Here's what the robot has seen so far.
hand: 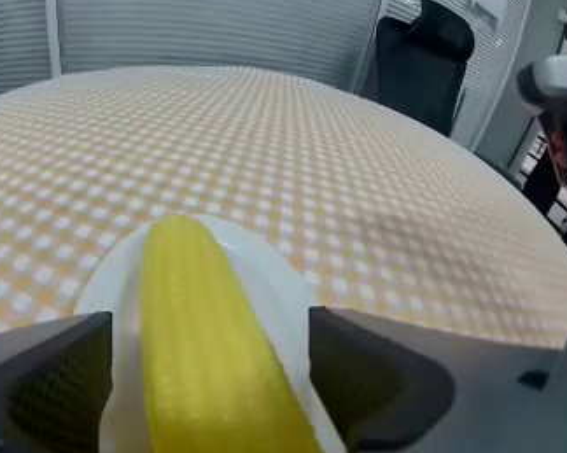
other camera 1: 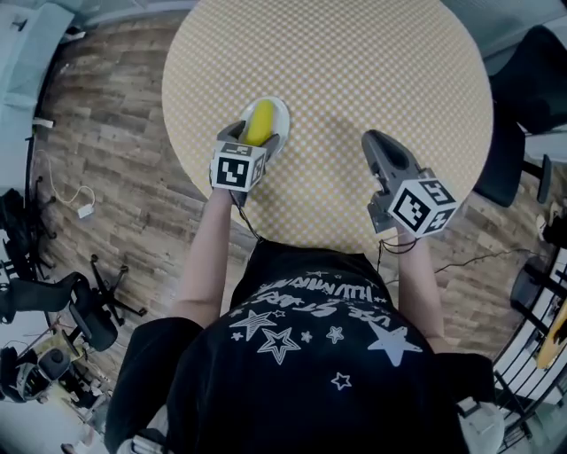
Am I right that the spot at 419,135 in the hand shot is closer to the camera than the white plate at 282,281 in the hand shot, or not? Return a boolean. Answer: False
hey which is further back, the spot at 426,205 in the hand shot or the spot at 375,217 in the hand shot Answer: spot at 426,205 in the hand shot
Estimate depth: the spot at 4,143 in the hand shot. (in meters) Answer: 0.183
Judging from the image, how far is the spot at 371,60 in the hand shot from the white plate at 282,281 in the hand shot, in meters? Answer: 0.980
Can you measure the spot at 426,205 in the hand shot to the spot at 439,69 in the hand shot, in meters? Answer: 0.936
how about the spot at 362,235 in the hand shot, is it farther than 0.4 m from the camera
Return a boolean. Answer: False
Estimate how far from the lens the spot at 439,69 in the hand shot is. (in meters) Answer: 0.905
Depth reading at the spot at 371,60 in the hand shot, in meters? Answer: 0.853
